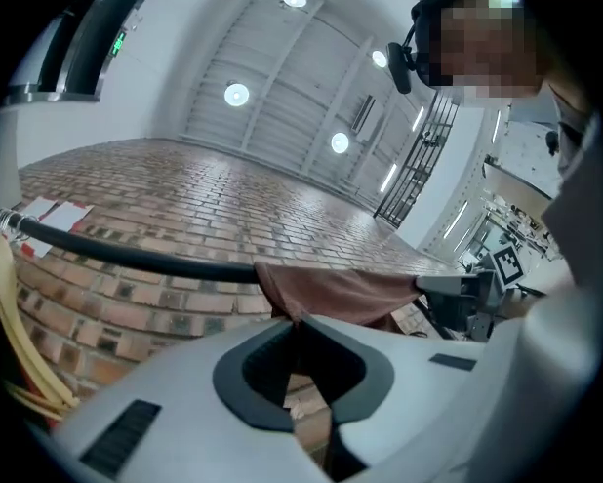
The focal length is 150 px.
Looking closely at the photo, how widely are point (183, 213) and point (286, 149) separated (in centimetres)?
410.7

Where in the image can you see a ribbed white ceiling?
[279,53]

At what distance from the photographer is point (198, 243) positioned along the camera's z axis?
42.9cm

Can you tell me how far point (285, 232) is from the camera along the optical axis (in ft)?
2.517

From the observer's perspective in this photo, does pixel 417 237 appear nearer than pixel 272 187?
No

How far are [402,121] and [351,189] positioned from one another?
3.414 metres

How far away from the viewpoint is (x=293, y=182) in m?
2.526

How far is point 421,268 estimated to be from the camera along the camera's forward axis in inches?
60.72

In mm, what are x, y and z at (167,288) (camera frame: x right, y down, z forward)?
(-316, 112, 265)

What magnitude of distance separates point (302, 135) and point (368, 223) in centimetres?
325.8

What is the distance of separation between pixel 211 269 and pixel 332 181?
5.214m

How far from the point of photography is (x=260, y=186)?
1359mm

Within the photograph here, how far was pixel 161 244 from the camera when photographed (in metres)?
0.346

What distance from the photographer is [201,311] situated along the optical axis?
0.888 ft

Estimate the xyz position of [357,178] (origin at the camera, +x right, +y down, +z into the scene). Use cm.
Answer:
(200.0, -225.2, 482.8)

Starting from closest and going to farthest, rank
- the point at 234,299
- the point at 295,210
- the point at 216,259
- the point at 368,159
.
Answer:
the point at 234,299 < the point at 216,259 < the point at 295,210 < the point at 368,159

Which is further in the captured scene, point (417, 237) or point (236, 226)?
point (417, 237)

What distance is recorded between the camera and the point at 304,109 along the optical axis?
3.267 m
